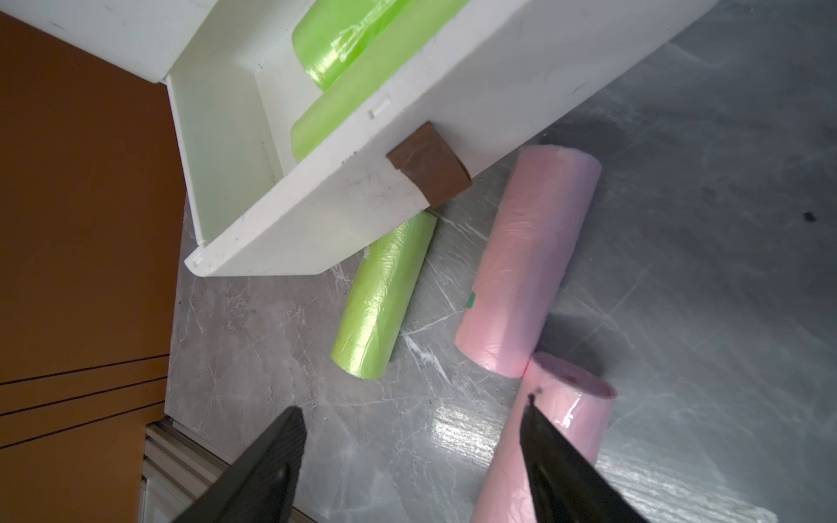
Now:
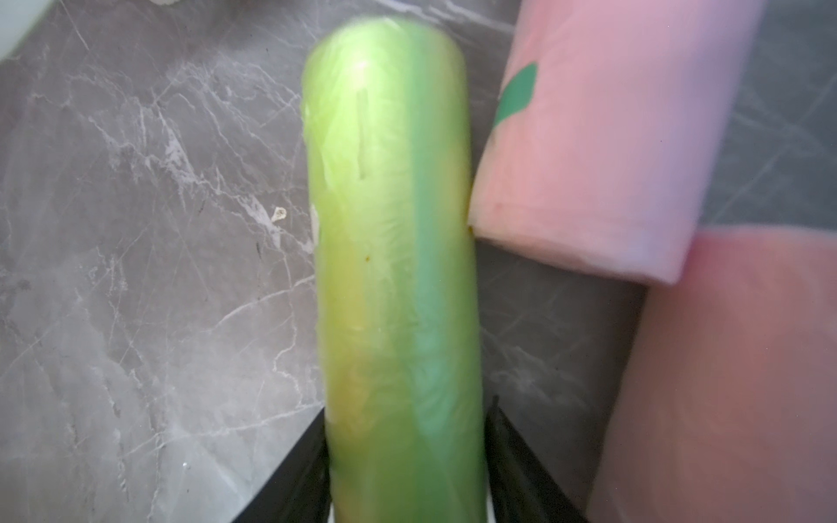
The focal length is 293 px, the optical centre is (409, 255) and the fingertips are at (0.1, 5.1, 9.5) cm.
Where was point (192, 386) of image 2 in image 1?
[332, 379]
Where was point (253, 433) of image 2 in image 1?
[359, 408]
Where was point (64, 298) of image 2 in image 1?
[273, 322]
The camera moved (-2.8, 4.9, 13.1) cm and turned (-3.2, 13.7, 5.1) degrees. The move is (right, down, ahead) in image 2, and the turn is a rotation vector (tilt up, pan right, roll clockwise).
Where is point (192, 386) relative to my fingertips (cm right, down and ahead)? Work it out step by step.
Same point in image 1: (332, 379)
Lens distortion: small
With the camera's turn undone = (332, 379) rotated by (3.2, -13.7, -5.1) degrees = (265, 381)
Parallax in x = 265 − 192 = 73 px
Pixels from centre = 265 − 409 = -144 px
Depth = (focal length × move right − pixels from centre × move ahead) ÷ parallax = (293 × (-2.8) − (-144) × 13.1) ÷ 73 = (-820.4 − (-1886.4)) ÷ 73 = 1066 ÷ 73 = 14.6 cm
Right of the camera ≈ -10.8 cm
Down from the camera ≈ 6.2 cm
From the fingertips = (right, down, depth) − fingertips = (-10.8, 6.2, 14.6) − (0.1, 5.1, 9.5) = (-10.9, 1.1, 5.1) cm
Would the fingertips close on that exact spot? no
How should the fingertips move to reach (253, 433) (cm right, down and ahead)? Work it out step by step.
Same point in image 1: (359, 408)
Lens distortion: small
With the camera's turn undone = (359, 408) rotated by (3.2, -13.7, -5.1) degrees = (299, 404)
Parallax in x = 299 − 253 = 46 px
Pixels from centre = 299 − 409 = -110 px
Depth = (focal length × move right − pixels from centre × move ahead) ÷ parallax = (293 × (-2.8) − (-110) × 13.1) ÷ 46 = (-820.4 − (-1441)) ÷ 46 = 620.6 ÷ 46 = 13.5 cm
Right of the camera ≈ -7.2 cm
Down from the camera ≈ 7.7 cm
From the fingertips = (right, down, depth) − fingertips = (-7.2, 7.7, 13.5) − (0.1, 5.1, 9.5) = (-7.3, 2.6, 4.0) cm
Would the fingertips close on that exact spot? no
